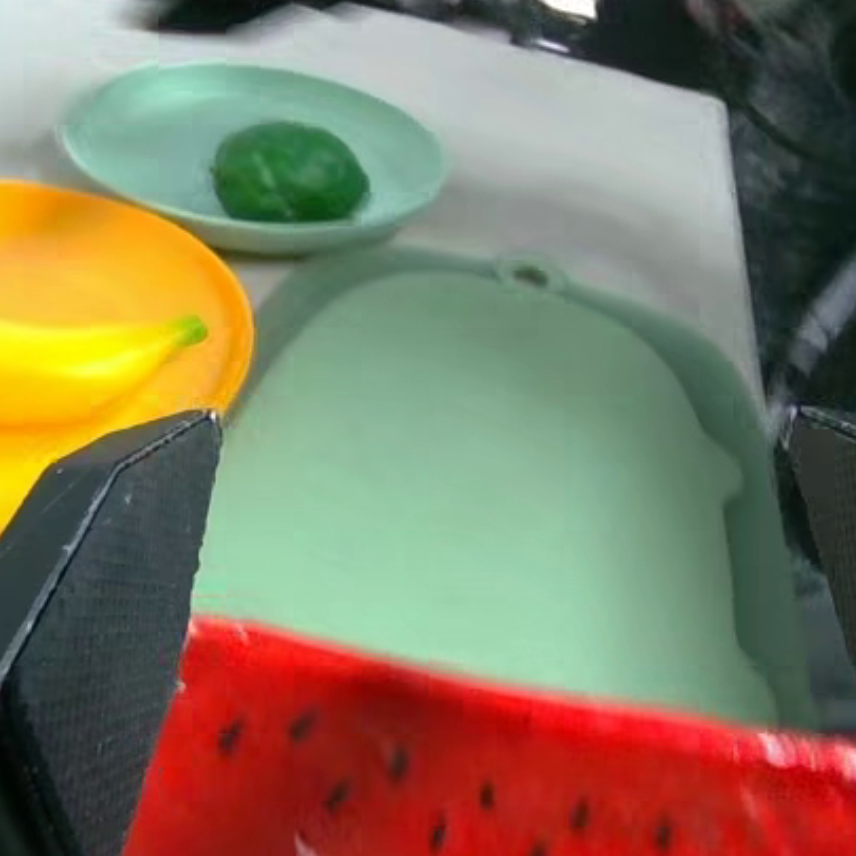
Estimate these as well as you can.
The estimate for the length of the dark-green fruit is 72 mm.
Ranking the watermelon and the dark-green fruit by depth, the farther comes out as the dark-green fruit.
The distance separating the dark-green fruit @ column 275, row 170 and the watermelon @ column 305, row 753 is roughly 291 mm.
